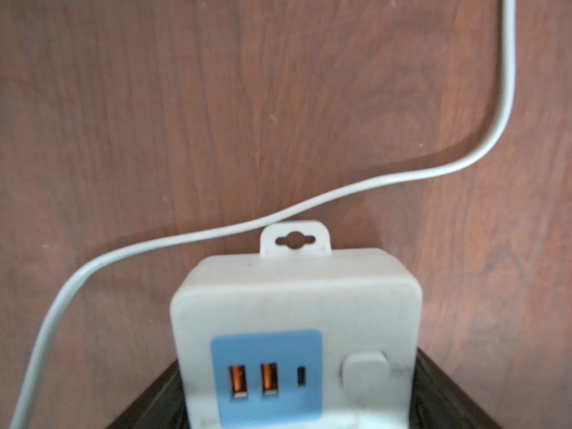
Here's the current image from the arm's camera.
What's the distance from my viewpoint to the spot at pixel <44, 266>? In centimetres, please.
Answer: 10.2 cm
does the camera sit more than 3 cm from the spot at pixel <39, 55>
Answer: yes
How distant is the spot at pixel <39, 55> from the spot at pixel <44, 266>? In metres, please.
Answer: 0.071 m
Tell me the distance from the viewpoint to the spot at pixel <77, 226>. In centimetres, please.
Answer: 9.7 cm
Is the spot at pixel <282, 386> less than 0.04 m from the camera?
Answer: no
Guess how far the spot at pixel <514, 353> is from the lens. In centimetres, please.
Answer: 10.7 cm
